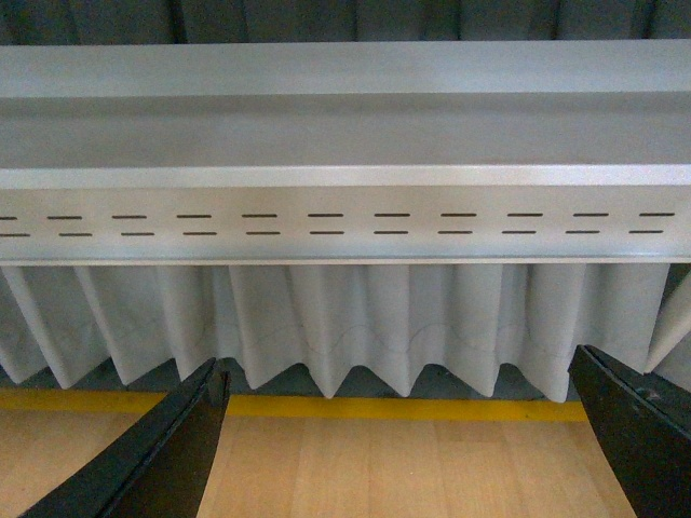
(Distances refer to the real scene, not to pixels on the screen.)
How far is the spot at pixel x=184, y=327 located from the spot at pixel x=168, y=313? approx 1.7 inches
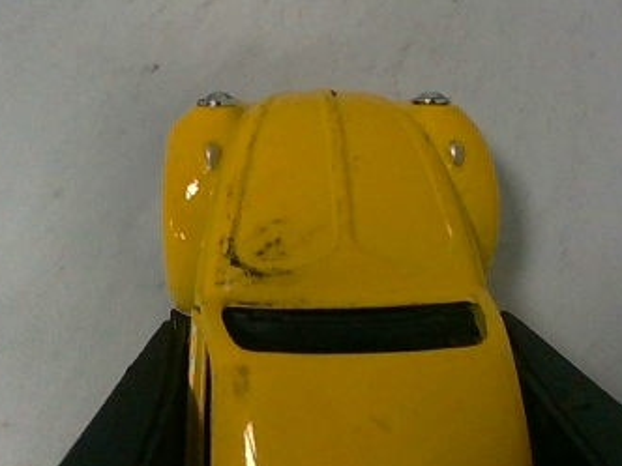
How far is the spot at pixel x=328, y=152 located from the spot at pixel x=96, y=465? approx 1.9 inches
